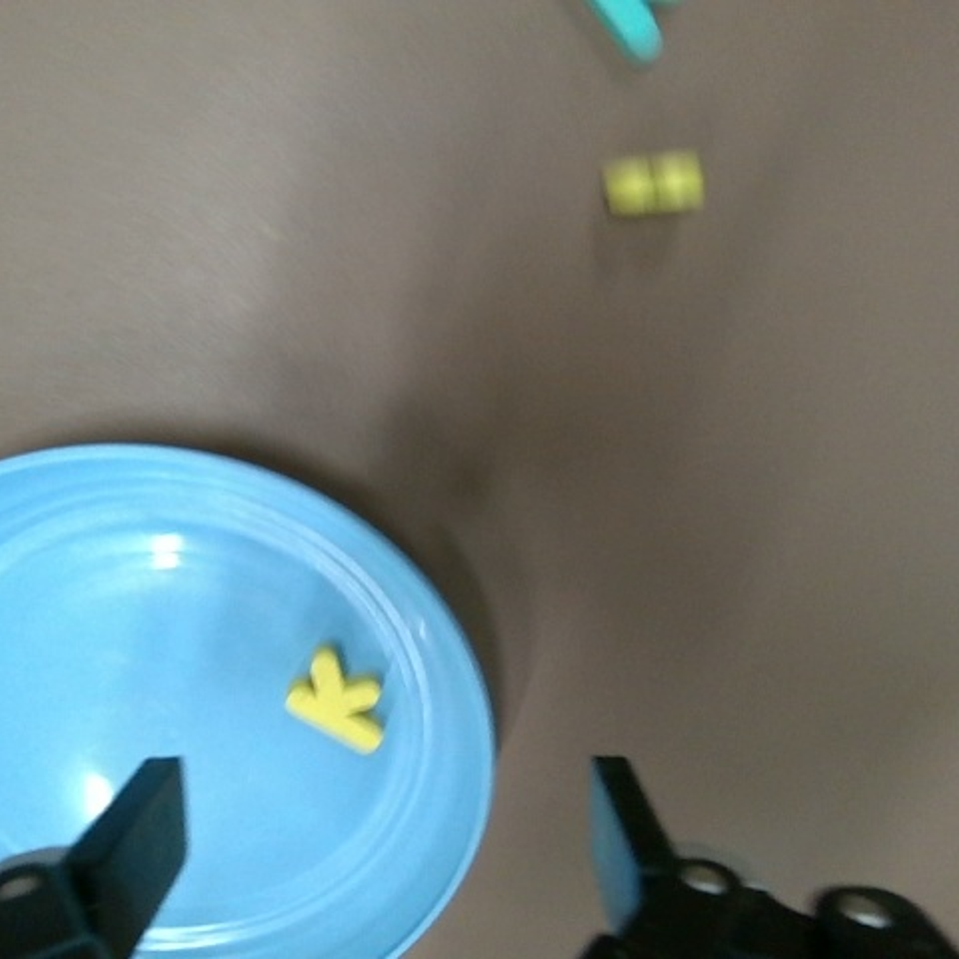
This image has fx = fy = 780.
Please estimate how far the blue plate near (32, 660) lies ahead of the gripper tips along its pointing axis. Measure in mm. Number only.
64
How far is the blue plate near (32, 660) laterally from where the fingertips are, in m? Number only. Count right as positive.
-0.110
